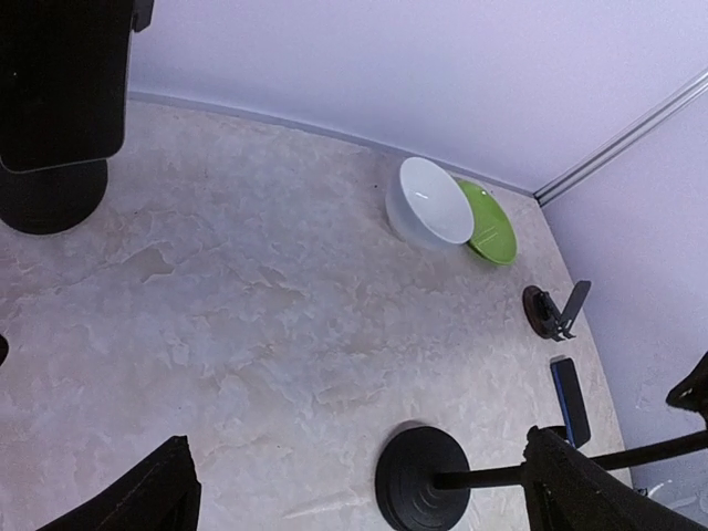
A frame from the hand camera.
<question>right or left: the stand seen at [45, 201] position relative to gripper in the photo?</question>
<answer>left</answer>
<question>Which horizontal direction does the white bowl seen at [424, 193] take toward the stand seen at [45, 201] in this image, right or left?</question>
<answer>left</answer>
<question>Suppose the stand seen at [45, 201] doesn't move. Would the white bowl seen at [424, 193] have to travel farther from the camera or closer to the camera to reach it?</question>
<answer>closer</answer>
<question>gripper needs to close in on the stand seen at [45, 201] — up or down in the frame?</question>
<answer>up</answer>
